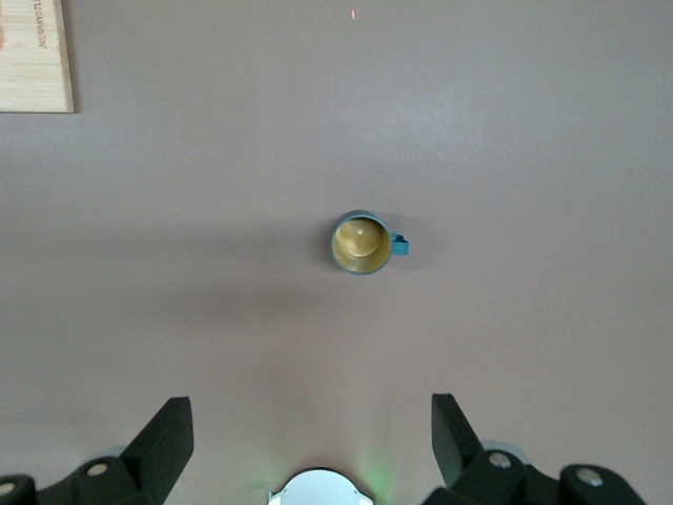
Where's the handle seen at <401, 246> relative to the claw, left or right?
right
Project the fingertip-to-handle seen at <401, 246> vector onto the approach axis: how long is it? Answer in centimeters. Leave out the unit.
41.9
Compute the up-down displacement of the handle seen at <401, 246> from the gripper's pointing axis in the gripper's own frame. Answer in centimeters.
2.2 up
